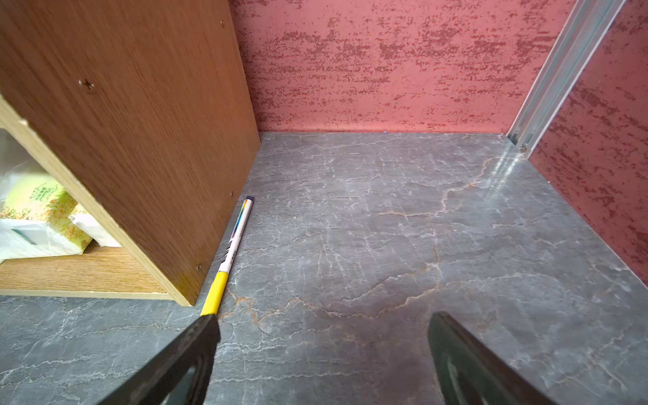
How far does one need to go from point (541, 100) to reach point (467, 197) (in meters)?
0.242

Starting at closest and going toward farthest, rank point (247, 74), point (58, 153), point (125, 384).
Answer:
point (125, 384)
point (58, 153)
point (247, 74)

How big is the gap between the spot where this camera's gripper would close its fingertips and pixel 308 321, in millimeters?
106

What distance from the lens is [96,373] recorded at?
0.171m

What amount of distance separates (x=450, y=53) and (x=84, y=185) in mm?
450

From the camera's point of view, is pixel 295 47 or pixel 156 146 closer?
pixel 156 146

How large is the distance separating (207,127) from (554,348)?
34.2 cm

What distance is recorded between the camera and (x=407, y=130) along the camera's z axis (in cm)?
43.9

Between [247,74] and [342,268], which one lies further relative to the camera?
[247,74]

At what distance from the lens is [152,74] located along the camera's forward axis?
0.513ft

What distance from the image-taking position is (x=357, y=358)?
0.170 metres

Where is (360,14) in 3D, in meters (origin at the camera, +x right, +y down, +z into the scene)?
(0.060, -0.253, 0.333)

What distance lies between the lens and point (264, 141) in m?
0.400

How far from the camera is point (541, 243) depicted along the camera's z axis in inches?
9.17

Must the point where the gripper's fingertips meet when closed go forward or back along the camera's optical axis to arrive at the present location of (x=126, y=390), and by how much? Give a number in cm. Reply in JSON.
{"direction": "back", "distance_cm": 3.7}

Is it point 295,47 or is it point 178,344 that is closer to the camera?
point 178,344

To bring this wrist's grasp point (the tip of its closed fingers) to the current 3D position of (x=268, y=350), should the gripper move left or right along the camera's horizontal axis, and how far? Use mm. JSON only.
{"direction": "left", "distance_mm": 41}

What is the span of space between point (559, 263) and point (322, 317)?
23.2 centimetres

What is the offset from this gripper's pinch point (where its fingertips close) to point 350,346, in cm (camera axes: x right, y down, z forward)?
(2.3, 5.7, 8.2)

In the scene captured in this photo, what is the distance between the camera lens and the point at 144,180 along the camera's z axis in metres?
0.150

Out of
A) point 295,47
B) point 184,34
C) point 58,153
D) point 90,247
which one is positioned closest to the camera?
point 58,153

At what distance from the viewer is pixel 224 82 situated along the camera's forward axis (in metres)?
0.267

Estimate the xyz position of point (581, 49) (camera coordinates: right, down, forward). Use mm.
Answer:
(362, -192, 312)

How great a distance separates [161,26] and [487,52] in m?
0.426

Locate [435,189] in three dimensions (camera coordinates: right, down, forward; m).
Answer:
(0.151, -0.011, 0.296)

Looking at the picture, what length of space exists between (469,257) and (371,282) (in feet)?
0.340

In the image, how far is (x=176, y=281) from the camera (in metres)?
0.180
